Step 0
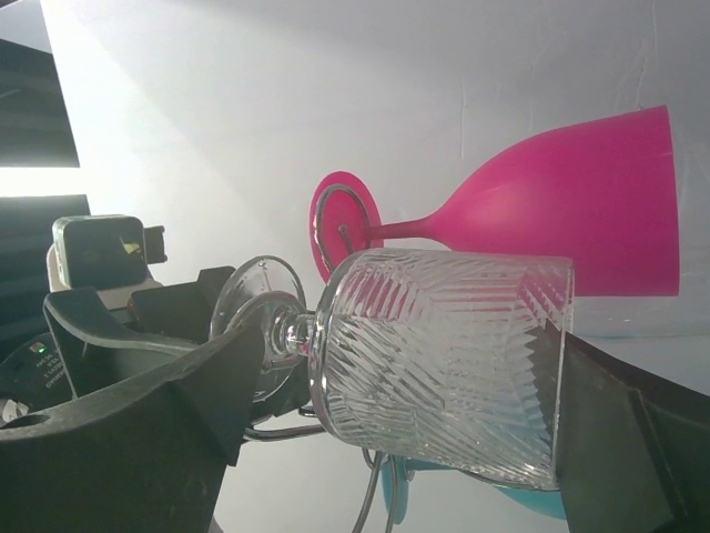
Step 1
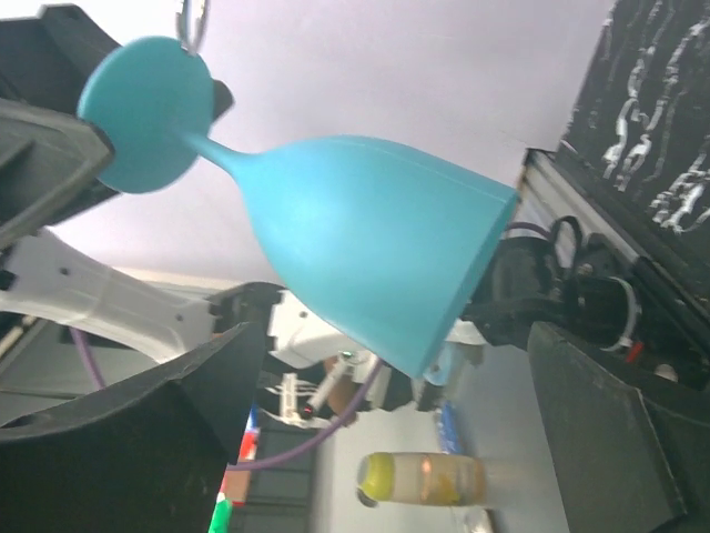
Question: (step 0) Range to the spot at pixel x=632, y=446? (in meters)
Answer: About 0.079 metres.

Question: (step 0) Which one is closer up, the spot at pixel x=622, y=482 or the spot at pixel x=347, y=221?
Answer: The spot at pixel x=622, y=482.

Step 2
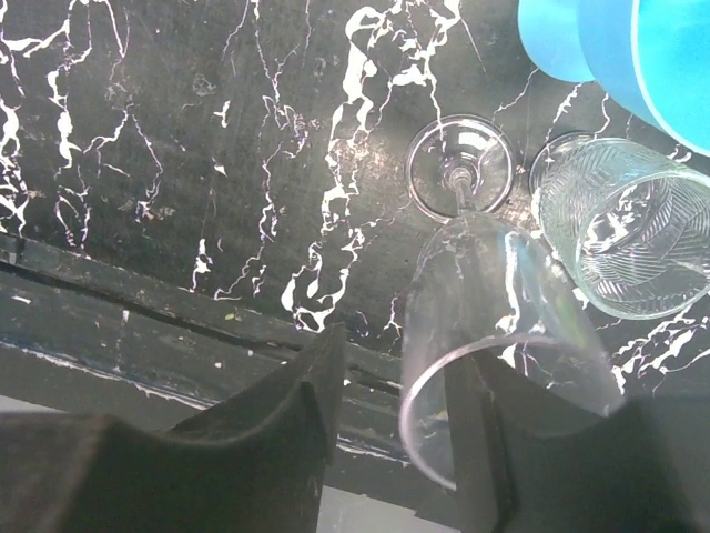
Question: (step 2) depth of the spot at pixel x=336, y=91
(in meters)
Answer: About 0.285 metres.

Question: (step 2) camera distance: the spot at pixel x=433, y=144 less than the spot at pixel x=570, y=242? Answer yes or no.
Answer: No.

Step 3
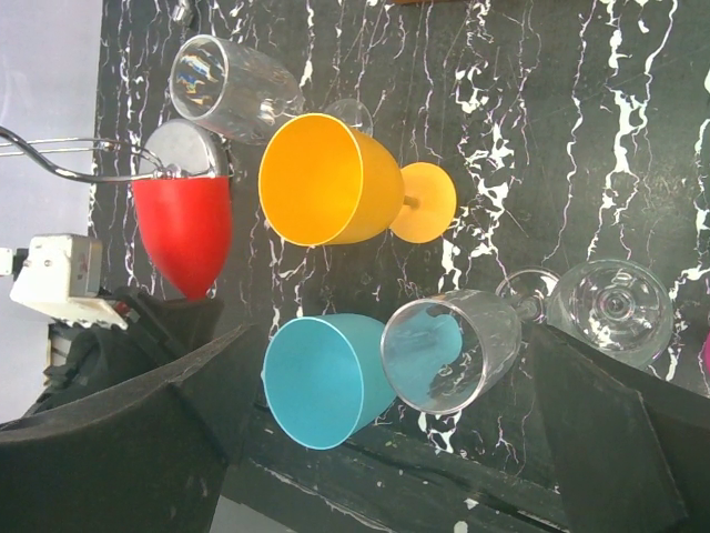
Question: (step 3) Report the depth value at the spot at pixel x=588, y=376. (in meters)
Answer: About 0.097 metres.

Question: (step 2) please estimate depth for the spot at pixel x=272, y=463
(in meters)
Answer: About 0.065 metres.

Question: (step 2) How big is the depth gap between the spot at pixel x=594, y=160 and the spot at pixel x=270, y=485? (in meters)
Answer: About 0.147 metres.

